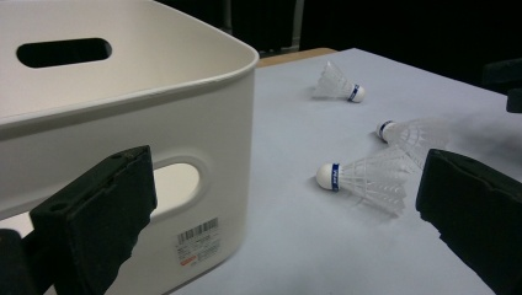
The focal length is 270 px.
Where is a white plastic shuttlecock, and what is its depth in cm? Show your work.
Pixel: (334, 87)
Edge pixels: (320, 78), (364, 96)
Apparent span = sqrt((364 - 320)^2 + (96 - 78)^2) = 48 px
Real span ≈ 7.7 cm
Distance = focal length * real span / apparent span = 270 * 7.7 / 48 = 43.3 cm
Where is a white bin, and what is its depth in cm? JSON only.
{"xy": [161, 96], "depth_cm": 9.9}
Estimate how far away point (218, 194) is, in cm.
14.6
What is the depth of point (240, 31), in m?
2.400
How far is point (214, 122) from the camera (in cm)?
12.0
